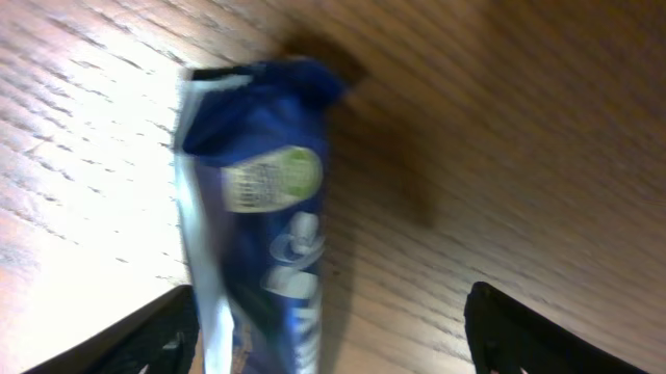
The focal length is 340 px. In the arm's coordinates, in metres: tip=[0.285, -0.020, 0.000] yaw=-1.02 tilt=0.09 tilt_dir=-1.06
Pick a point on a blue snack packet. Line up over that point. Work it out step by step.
Blue snack packet: pixel (251, 135)
Going straight down, the gripper lands at: (325, 276)
Error right in the image ≈ -0.017 m
Error up in the image ≈ 0.051 m
Image right, in the arm's axes = (cos(yaw), sin(yaw)) = (cos(-1.02), sin(-1.02)) = (0.523, -0.852)
Image up, in the arm's axes = (-sin(yaw), cos(yaw)) = (0.852, 0.523)
Move = error right * image right + error up * image up = -0.017 * (0.523, -0.852) + 0.051 * (0.852, 0.523) = (0.035, 0.041) m
Target = tip + move = (0.285, -0.020) + (0.035, 0.041) = (0.320, 0.021) m
Length of the move = sqrt(0.035^2 + 0.041^2) = 0.054 m
Already lined up (within 0.02 m)? 0.054 >= 0.02, so no
